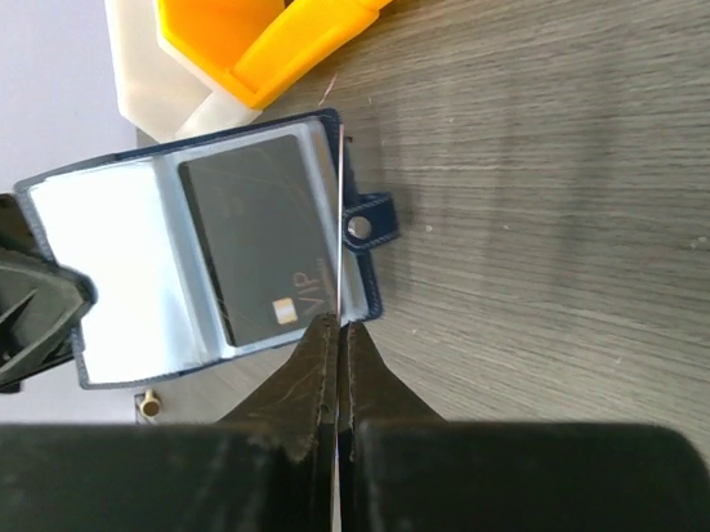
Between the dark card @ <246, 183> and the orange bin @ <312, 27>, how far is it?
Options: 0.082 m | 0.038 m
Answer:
0.082 m
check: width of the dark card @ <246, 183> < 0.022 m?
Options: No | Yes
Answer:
No
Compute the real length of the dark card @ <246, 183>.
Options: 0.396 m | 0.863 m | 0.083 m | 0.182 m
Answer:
0.083 m
